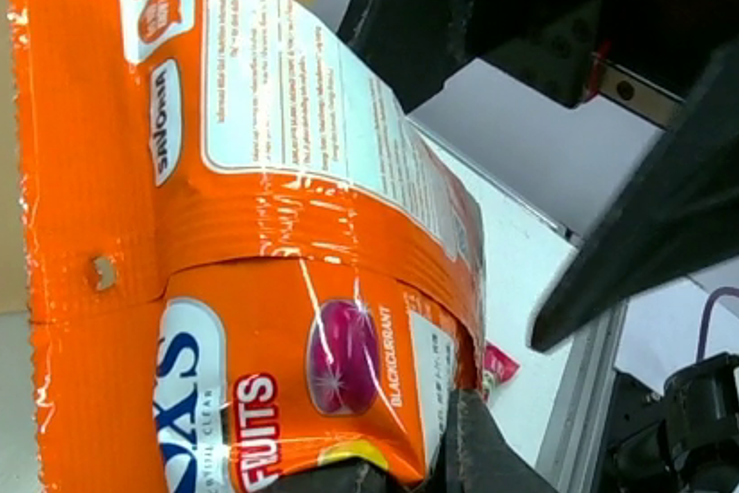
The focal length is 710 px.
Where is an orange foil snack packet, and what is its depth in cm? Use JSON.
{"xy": [255, 250], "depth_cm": 10.1}
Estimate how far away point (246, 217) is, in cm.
10.3
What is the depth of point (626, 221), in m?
0.146
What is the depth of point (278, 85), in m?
0.113
